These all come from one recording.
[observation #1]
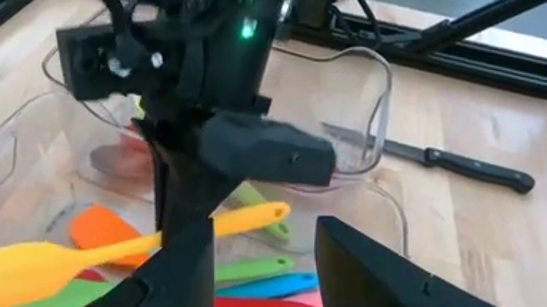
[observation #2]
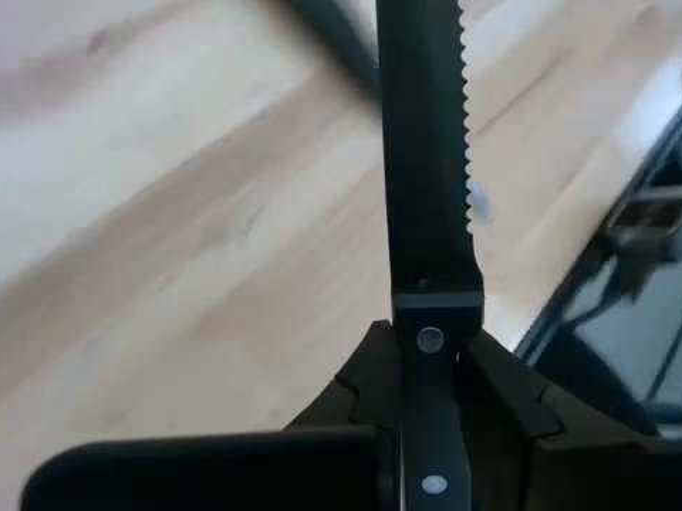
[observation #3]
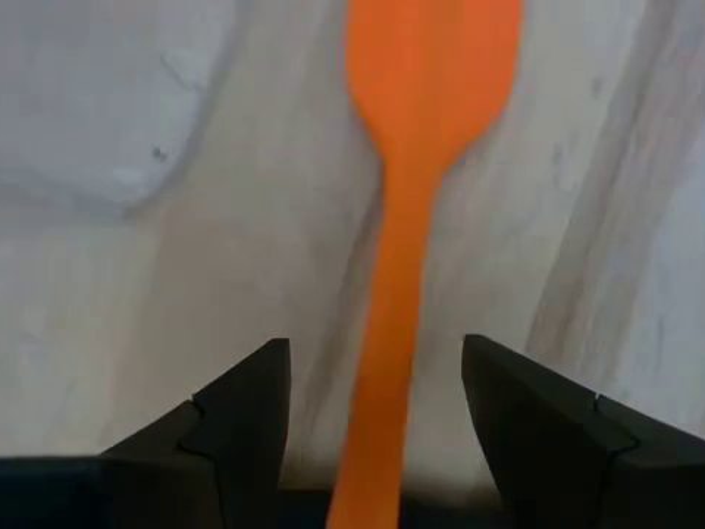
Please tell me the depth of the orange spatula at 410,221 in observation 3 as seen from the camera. 10.8 cm
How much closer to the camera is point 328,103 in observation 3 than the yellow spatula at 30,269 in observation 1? 11.1 cm
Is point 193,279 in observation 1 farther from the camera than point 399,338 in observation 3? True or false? false
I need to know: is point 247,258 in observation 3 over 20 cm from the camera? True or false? false
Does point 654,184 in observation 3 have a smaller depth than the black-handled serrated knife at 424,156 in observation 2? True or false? false
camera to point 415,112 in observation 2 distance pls 8.5 cm
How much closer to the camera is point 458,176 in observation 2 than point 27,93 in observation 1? 37.0 cm
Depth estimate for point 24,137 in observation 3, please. 11.4 cm
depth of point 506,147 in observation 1 53.8 cm
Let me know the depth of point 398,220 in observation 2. 9.0 cm
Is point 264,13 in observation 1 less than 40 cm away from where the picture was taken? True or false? true
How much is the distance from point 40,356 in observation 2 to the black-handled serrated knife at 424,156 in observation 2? 13.2 cm
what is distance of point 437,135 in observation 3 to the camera 10.8 cm
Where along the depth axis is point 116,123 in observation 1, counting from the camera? 43.0 cm
